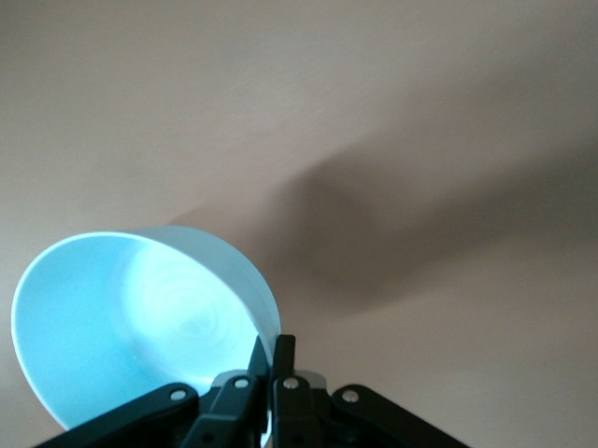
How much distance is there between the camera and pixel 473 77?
216 millimetres

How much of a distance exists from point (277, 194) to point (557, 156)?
7.36 inches

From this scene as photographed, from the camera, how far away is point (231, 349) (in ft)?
0.634

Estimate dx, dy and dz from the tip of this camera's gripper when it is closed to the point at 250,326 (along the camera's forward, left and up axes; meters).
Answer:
(0.023, 0.015, 0.008)

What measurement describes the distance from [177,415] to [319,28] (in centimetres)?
22.8

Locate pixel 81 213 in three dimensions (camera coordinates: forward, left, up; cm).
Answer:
(35.2, 21.5, 1.2)

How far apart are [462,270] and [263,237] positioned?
6.06 inches

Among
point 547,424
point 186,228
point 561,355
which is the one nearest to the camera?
point 186,228

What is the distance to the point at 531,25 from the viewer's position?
0.653 ft

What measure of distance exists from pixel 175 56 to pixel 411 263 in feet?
0.768

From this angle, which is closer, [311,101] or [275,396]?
[275,396]

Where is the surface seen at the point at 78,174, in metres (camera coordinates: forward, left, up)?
(0.335, 0.208, 0.048)

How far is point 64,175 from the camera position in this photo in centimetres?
34.1

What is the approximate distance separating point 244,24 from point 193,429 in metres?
0.244

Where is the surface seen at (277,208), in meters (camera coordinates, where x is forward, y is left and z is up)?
(0.287, 0.019, 0.013)

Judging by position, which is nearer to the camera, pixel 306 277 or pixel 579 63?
pixel 579 63

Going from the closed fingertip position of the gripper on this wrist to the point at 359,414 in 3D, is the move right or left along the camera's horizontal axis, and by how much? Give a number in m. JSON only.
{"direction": "right", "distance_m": 0.027}

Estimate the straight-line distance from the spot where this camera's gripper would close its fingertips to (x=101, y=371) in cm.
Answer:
8.9

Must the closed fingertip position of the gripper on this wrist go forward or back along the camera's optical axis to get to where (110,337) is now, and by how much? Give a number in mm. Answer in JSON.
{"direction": "forward", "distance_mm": 22}

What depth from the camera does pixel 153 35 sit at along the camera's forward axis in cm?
26.6

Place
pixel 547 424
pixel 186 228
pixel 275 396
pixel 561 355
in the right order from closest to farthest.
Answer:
pixel 275 396 → pixel 186 228 → pixel 561 355 → pixel 547 424

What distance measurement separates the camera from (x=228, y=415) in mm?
97

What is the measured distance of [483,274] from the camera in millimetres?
256

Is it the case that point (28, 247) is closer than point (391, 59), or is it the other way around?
point (391, 59)

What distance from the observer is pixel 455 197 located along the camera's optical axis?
0.243 metres

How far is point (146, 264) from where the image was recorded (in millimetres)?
185

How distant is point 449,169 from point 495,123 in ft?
0.123
